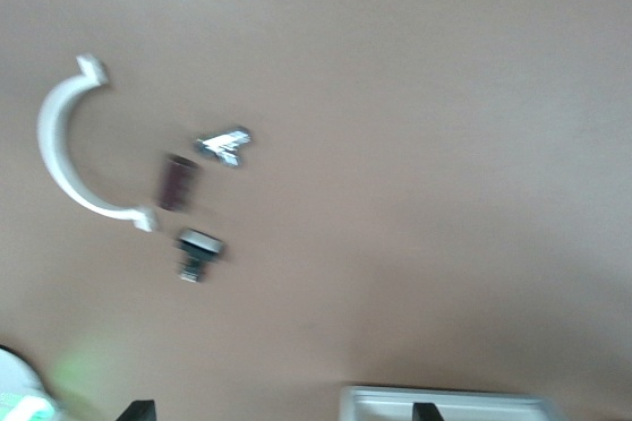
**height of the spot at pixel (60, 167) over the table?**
Relative to the table, the height of the spot at pixel (60, 167) is 18 millimetres.

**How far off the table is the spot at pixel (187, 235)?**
Measured up from the table, the spot at pixel (187, 235) is at 19 millimetres.

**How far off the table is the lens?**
The lens's height over the table is 520 millimetres.

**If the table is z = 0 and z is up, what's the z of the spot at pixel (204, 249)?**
The spot at pixel (204, 249) is 29 millimetres above the table.

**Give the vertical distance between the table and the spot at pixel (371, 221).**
Relative to the table, the height of the spot at pixel (371, 221) is 0 millimetres.

